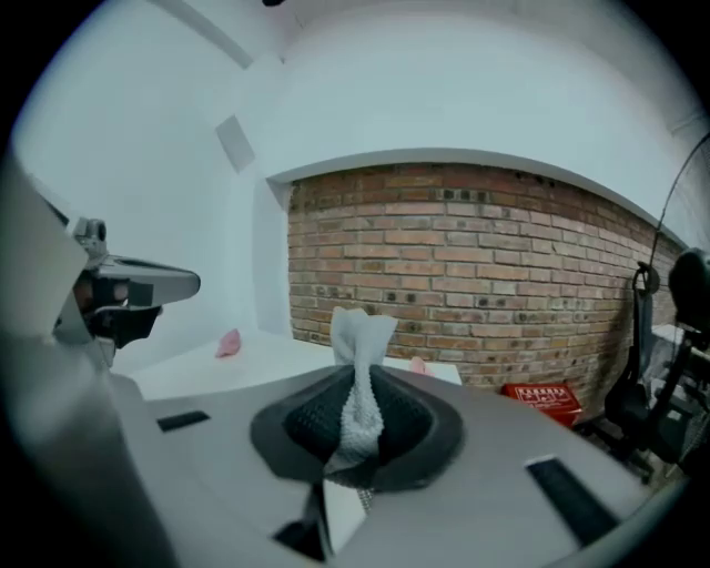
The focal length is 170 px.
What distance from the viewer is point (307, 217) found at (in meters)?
0.737

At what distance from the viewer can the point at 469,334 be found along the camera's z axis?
1.930 feet

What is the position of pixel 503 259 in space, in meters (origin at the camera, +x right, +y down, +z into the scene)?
(0.541, -0.087, 0.529)

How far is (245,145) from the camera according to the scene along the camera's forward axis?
0.500 meters

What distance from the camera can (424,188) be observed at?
0.586m

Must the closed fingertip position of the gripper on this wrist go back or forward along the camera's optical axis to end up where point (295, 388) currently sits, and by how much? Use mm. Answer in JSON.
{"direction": "back", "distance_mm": 42}

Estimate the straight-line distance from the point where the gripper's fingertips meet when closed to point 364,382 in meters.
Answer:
0.018

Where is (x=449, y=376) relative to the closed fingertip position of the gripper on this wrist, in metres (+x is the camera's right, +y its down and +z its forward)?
(0.235, 0.194, 0.266)

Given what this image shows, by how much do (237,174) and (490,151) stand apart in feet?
3.327

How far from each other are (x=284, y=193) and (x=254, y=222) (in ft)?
0.791

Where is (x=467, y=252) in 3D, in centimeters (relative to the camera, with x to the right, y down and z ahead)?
(39.9, -11.1, 56.8)

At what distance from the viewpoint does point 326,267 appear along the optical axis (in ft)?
2.401

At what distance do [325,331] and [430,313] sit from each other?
0.477 meters

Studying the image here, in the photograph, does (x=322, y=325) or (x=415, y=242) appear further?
(x=322, y=325)

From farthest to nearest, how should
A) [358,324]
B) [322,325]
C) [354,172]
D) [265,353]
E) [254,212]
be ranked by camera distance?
[322,325], [354,172], [254,212], [265,353], [358,324]

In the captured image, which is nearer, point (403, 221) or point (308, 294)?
point (403, 221)

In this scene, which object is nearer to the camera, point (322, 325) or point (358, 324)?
point (358, 324)

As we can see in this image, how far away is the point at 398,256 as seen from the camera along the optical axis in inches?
25.34

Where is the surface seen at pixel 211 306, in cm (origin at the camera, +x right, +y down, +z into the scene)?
(-62.0, 10.3, 54.8)

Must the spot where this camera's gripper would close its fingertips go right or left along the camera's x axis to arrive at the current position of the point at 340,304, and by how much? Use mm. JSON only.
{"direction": "left", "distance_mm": 90}

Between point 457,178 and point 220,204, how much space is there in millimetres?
984

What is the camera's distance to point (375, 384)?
0.289 feet

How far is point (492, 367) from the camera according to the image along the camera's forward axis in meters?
0.566

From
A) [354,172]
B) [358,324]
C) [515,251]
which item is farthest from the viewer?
[354,172]

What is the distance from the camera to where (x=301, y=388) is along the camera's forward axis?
0.065 m

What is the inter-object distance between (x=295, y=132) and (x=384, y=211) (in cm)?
51.6
